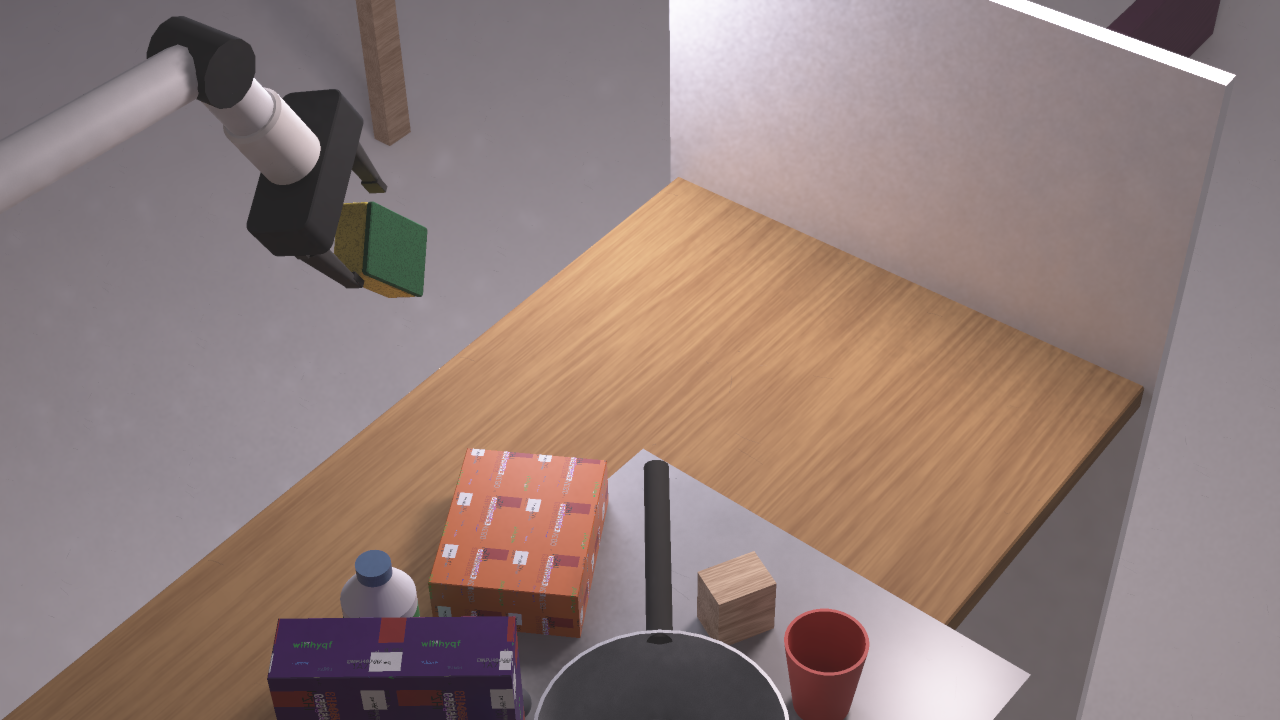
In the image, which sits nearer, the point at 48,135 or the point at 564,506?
the point at 48,135

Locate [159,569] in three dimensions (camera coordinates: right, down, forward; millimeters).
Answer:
(-739, 322, 2851)

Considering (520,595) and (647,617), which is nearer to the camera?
(647,617)

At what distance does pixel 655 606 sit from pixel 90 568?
5.226 ft

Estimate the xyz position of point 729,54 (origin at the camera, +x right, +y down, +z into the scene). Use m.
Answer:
(0.096, -0.327, 1.984)

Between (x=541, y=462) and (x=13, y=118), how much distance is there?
2.41 meters

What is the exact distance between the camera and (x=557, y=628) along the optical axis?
1640 mm

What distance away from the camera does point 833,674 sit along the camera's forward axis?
1.51 metres

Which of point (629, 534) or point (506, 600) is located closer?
point (506, 600)

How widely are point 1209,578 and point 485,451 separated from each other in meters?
1.49

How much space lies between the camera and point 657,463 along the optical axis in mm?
1602

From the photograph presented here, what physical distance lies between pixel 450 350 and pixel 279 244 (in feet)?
5.62

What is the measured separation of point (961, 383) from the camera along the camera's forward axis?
188.2 centimetres

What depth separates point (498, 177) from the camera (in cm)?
357.7

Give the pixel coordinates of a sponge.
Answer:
(382, 249)

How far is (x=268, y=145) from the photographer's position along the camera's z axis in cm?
145.0

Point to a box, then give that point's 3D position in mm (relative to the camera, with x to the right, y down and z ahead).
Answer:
(521, 540), at (-106, 161, 1657)

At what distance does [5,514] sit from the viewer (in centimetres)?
294.1

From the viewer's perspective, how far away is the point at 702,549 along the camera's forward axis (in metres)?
1.72
